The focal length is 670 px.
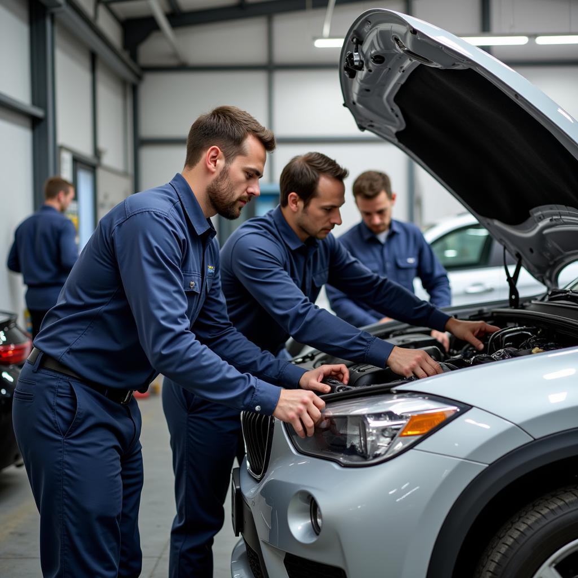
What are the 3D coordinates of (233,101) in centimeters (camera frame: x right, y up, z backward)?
(-103, 352, -1261)

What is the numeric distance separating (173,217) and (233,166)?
9.2 inches

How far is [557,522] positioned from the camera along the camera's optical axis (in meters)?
1.53

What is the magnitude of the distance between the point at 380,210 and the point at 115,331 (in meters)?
2.35

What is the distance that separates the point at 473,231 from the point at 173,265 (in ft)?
15.7

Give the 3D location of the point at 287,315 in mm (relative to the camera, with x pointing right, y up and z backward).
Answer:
(-7, -94, -2346)

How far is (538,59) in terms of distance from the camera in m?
12.4

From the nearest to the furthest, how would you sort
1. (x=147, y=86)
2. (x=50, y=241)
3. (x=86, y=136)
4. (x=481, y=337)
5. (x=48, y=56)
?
(x=481, y=337) → (x=50, y=241) → (x=48, y=56) → (x=86, y=136) → (x=147, y=86)

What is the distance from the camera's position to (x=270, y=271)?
2.42 metres

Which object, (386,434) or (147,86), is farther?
(147,86)

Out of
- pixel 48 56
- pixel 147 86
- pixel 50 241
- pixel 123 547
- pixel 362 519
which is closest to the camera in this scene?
pixel 362 519

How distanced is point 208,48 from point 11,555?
1119 centimetres

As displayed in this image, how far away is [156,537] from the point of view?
315cm

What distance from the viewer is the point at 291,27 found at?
1253cm

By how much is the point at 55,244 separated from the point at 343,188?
3744 millimetres

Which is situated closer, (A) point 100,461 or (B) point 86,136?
(A) point 100,461

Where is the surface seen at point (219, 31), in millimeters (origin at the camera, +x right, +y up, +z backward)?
(-1303, 4815, -12539)

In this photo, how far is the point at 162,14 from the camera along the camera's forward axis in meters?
10.5

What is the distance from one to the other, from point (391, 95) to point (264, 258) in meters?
0.76

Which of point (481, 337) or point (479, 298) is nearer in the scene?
point (481, 337)

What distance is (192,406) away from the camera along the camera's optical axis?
239 centimetres

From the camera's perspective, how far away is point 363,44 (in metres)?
2.20

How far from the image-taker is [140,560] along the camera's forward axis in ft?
7.02
